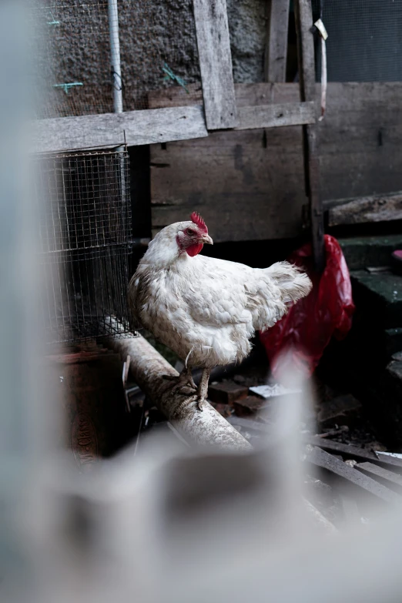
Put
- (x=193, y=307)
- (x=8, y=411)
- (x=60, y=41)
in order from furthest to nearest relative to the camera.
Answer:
1. (x=60, y=41)
2. (x=193, y=307)
3. (x=8, y=411)

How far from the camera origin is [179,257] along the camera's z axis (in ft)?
6.73

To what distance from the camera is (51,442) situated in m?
0.47

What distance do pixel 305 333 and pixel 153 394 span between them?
48.9 inches

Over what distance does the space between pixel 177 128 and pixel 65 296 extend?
1.04 metres

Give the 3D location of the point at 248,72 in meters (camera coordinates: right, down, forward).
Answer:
(0.35, -1.69, 3.65)

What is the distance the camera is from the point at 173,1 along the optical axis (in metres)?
3.26

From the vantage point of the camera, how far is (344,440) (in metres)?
2.83

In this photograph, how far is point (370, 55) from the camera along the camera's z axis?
11.0ft

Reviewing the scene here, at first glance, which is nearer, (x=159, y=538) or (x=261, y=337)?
(x=159, y=538)

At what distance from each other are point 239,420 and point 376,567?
8.25 feet

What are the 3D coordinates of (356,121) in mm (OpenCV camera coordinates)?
(1118, -1298, 3555)

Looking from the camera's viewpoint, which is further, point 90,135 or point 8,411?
point 90,135

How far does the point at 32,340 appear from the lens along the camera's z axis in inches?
16.6

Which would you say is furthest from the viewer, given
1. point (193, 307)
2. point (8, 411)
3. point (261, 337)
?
point (261, 337)

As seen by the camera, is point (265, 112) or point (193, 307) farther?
point (265, 112)

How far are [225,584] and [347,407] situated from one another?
2794 mm

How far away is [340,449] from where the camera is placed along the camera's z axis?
8.41ft

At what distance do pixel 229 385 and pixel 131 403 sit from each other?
0.67m

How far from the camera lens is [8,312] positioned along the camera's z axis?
386mm

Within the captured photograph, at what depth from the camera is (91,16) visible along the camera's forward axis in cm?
262

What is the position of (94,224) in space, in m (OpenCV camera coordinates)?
(-0.60, -0.44, 2.79)

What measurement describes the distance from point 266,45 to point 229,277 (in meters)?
2.23
